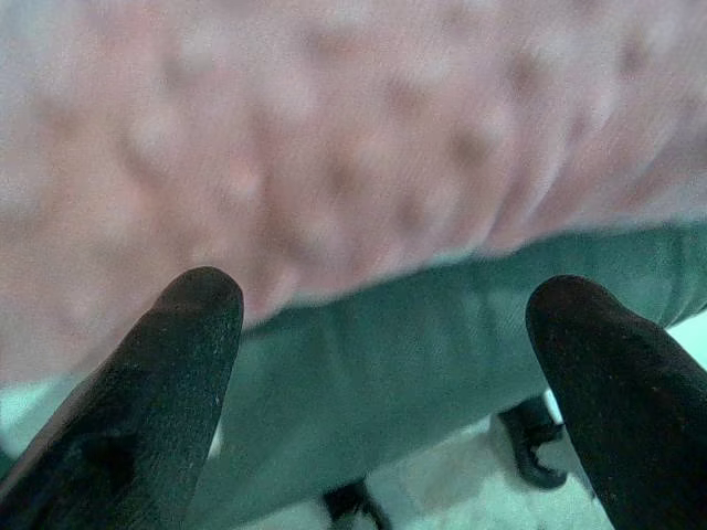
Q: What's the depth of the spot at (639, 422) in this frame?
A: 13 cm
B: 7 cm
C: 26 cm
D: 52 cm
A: B
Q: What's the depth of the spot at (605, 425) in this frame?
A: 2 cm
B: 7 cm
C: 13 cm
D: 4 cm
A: B
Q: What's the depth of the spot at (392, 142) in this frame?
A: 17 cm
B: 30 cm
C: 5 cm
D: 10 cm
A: D
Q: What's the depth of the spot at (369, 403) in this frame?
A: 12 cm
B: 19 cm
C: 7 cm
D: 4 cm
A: B
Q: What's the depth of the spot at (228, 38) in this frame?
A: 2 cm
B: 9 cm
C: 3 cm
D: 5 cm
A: B
